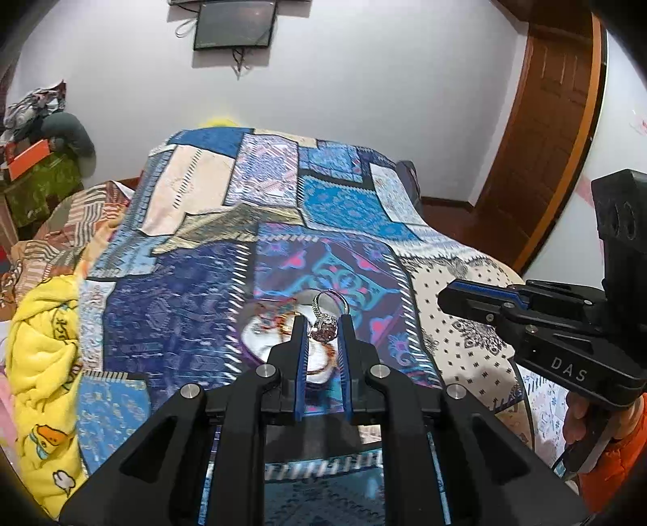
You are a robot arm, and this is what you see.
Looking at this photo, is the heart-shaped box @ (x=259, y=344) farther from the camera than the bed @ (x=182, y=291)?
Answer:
No.
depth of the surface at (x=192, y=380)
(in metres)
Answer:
0.181 metres.
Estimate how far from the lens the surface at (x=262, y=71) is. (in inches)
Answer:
39.6 inches.
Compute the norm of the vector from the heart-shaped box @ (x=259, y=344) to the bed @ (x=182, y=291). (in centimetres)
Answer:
11.6 centimetres.
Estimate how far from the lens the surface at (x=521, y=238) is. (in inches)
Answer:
59.2 inches.
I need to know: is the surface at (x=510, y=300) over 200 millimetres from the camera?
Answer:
No.
